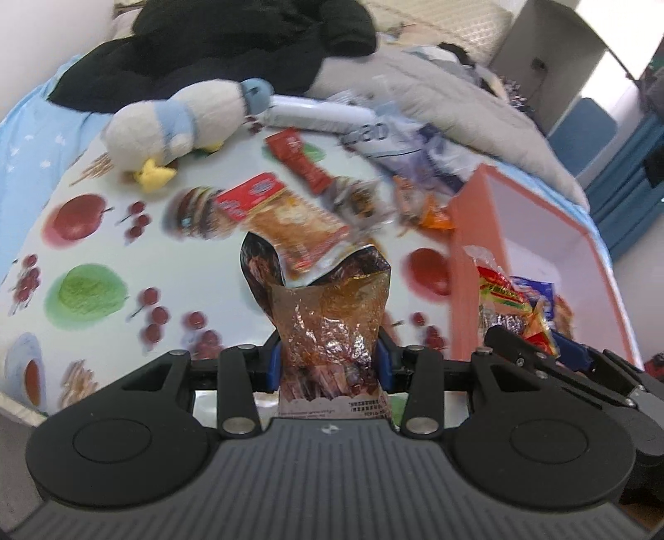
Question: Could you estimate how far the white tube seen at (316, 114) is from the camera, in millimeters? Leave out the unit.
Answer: 513

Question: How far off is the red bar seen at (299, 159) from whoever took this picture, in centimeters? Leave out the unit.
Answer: 45.2

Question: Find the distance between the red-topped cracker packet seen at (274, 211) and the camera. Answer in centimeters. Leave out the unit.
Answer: 40.7

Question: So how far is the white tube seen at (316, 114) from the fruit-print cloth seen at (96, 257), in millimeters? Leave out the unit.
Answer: 424

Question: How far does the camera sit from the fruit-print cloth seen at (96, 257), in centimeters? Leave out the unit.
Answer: 28.6

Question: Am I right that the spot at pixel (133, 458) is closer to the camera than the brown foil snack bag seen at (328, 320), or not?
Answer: Yes

